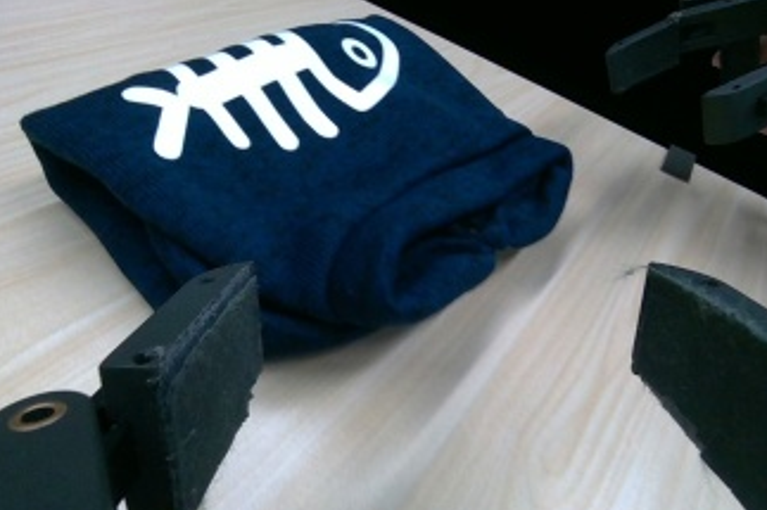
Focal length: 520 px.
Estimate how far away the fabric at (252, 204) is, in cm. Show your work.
Physical size ≈ 19.8 cm
Edge pixels: (106, 249), (520, 123)
Size in the image = √((520 − 106)² + (249 − 123)²) = 433 px
Depth = focal length × physical size / size in the image = 520 × 19.8 / 433 = 23.8 cm
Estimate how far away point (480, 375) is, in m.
0.20
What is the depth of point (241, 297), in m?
0.09
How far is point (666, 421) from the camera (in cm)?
20.5
